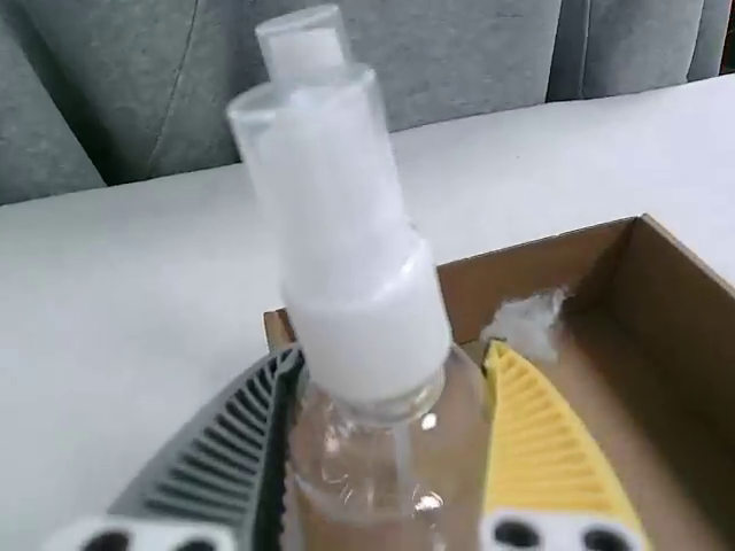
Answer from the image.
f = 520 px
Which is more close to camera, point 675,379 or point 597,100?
Point 675,379
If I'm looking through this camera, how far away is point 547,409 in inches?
4.1 inches
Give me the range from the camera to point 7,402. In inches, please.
8.5 inches
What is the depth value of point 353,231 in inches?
3.5 inches
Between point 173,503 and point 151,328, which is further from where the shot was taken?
Point 151,328
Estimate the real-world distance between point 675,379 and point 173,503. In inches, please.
7.6 inches
